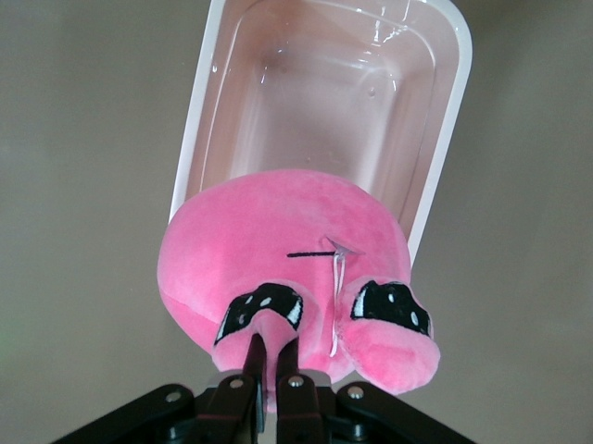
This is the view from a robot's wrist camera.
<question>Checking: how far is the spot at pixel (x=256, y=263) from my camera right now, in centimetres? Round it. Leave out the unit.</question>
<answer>20</answer>
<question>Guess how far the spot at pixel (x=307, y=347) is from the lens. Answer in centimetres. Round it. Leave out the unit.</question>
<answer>16</answer>
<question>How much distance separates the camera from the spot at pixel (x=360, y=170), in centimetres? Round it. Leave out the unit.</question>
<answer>47</answer>
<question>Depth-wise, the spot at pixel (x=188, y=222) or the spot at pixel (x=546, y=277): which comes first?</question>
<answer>spot at pixel (x=188, y=222)</answer>
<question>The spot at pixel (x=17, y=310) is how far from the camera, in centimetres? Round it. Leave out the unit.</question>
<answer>50</answer>
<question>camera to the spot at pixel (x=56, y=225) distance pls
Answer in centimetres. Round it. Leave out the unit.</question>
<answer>48</answer>
